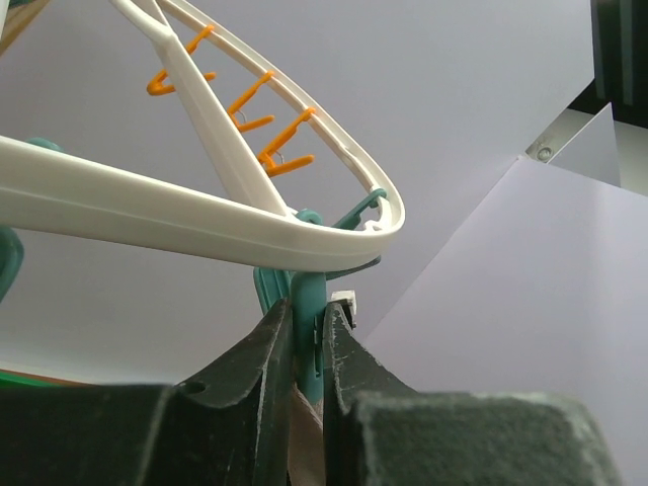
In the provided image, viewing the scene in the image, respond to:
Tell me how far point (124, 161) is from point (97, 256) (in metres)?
0.151

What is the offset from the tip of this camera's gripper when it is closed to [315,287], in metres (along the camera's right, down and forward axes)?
(0.003, -0.010, -0.010)

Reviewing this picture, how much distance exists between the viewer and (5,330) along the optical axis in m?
0.558

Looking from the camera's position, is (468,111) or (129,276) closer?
(129,276)

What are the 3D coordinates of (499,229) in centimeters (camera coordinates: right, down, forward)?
(42.3, -4.3, 98.4)

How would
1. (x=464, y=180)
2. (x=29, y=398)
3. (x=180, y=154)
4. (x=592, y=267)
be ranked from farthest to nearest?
(x=464, y=180) > (x=592, y=267) > (x=180, y=154) > (x=29, y=398)

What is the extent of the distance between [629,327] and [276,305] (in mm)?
861

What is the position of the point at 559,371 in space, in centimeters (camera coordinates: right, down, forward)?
(46.1, 25.1, 78.6)

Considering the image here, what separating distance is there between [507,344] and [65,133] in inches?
35.05

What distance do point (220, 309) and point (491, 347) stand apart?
59.7 cm

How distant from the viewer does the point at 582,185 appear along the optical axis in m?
0.904

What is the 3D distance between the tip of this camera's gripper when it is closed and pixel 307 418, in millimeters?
38

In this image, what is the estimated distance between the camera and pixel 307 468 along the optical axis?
12.3 cm

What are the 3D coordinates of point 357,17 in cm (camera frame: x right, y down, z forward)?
(4.3, -35.8, 61.4)

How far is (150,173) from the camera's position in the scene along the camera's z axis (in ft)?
1.863

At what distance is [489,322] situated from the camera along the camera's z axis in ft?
2.977

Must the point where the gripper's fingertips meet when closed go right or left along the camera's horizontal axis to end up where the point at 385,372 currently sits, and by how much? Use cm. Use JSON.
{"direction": "right", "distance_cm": 1.9}

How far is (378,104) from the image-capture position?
2.357ft

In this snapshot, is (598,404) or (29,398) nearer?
(29,398)

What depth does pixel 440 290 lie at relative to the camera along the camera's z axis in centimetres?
101.5

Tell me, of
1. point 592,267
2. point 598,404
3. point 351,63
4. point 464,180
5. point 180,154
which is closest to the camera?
point 180,154

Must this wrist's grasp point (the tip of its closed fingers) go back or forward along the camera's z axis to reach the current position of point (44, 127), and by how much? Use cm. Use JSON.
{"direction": "forward", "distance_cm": 32.5}

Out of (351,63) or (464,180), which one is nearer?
(351,63)

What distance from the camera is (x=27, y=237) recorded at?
20.45 inches

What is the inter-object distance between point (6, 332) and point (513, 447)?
0.722 m

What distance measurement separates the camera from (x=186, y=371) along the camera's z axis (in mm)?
778

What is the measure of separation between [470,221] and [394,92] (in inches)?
18.19
